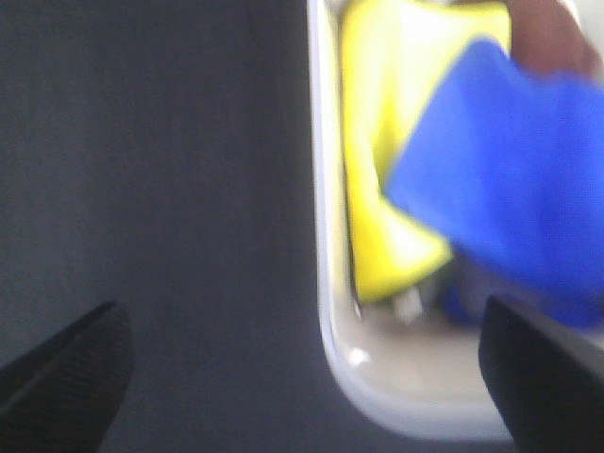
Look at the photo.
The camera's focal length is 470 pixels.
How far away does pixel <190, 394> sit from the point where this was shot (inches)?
17.4

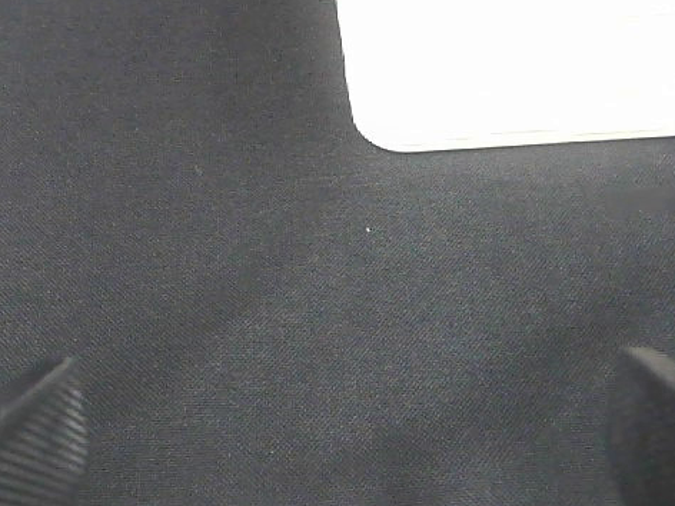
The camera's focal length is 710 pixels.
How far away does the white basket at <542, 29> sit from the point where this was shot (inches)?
13.2

